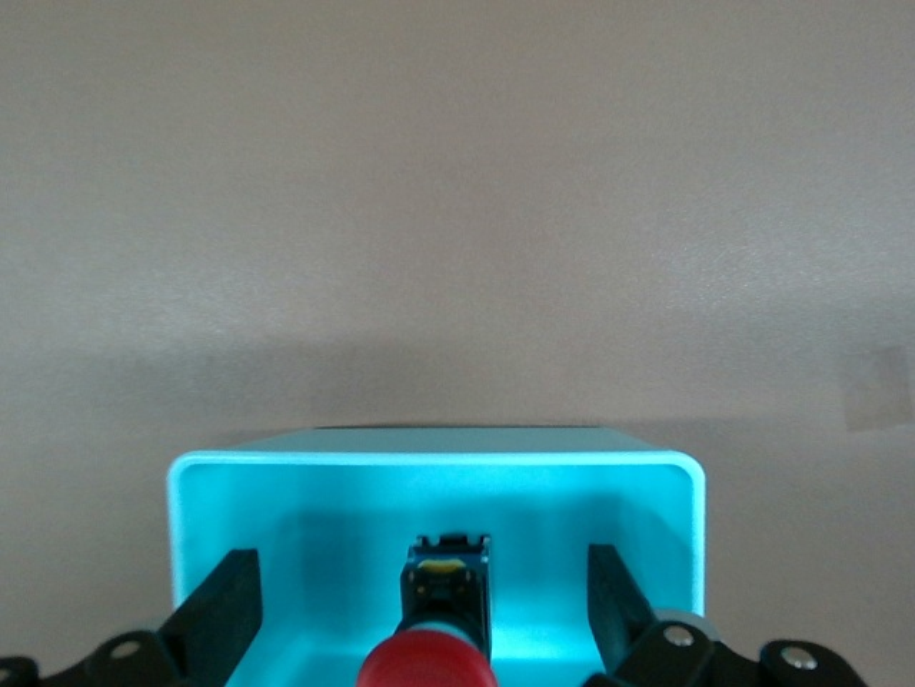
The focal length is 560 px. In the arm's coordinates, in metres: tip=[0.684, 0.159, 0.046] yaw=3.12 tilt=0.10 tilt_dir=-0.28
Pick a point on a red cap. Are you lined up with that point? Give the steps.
Red cap: at (418, 657)
Spot straight below the gripper: (447, 501)
Offset right in the picture ≈ 0.001 m
Offset up in the picture ≈ -0.013 m
Picture right, in the arm's axes = (cos(yaw), sin(yaw)) = (cos(3.12), sin(3.12)) = (-1.000, 0.022)
Picture up, in the arm's axes = (-sin(yaw), cos(yaw)) = (-0.022, -1.000)
Move = offset right × picture right + offset up × picture up = 0.001 × (-1.000, 0.022) + (-0.013) × (-0.022, -1.000) = (-0.001, 0.013) m
New position = tip + move = (0.684, 0.159) + (-0.001, 0.013) = (0.683, 0.172) m
Distance to move = √((-0.001)² + 0.013²) = 0.013 m
Lined up (within 0.02 m)? 0.013 < 0.02, so yes
